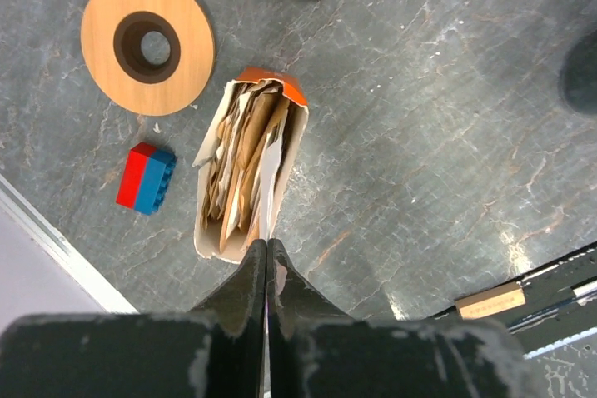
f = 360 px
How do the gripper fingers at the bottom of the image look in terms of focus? Blurry towards the bottom edge
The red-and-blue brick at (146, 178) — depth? Maybe 0.367 meters.
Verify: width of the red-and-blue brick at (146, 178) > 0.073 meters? No
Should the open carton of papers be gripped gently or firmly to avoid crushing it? Gently
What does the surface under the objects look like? Grey, marble-patterned surface
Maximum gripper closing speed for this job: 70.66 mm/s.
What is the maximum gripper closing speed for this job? The maximum gripper closing speed is 70.66 mm/s.
